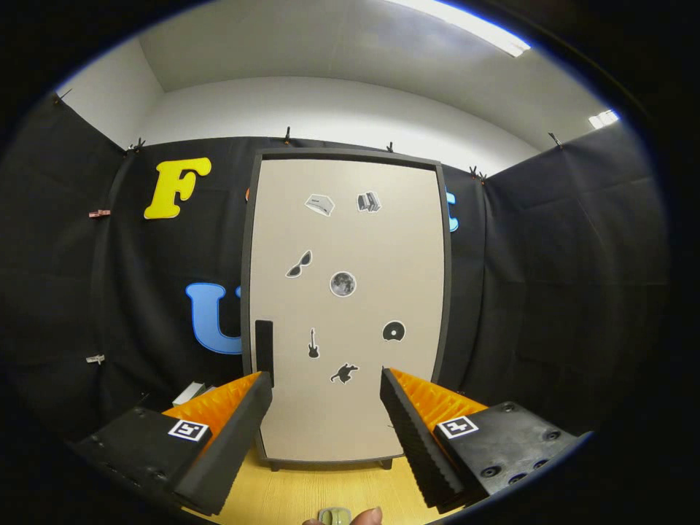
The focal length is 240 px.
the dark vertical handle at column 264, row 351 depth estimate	37.1 centimeters
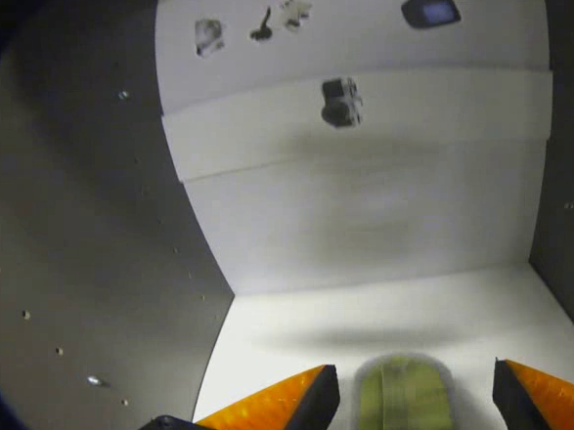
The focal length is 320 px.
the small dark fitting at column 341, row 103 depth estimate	24.3 centimeters
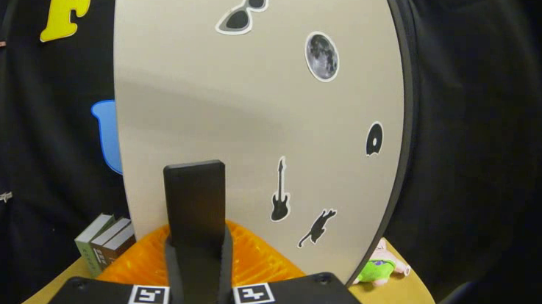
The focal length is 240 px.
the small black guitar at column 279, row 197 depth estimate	16.9 centimeters
